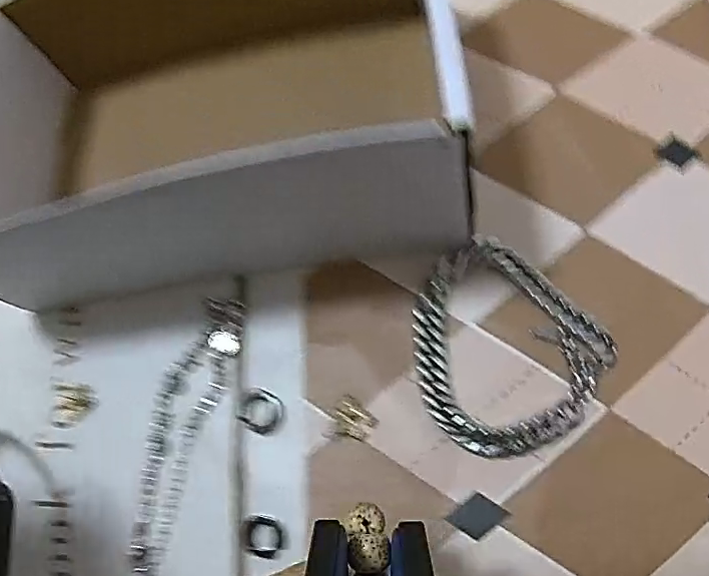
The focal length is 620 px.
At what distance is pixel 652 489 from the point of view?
0.539 ft

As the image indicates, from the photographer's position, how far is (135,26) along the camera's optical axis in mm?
241

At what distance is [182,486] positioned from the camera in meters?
0.195

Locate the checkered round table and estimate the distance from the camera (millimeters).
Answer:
[672, 353], 178 millimeters

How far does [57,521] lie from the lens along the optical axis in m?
0.199

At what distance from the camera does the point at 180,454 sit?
19.9 cm

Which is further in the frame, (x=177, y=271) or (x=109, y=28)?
(x=109, y=28)

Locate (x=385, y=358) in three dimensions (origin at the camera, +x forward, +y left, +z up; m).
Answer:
(0.196, -0.010, -0.022)

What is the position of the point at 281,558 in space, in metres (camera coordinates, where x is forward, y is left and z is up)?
(0.180, 0.023, -0.084)

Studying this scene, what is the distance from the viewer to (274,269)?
21.5 centimetres

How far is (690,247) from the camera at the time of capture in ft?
0.616

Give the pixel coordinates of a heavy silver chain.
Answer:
(507,353)

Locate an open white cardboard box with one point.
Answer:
[211,100]

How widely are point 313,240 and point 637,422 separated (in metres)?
0.116

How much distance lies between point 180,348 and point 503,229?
118 millimetres

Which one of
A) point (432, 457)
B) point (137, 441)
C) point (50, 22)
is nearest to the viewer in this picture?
point (432, 457)

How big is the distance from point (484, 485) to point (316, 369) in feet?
0.213

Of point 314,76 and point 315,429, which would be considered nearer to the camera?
point 315,429

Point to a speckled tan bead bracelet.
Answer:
[369,553]

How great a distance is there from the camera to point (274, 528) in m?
0.184

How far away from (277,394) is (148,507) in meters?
0.061
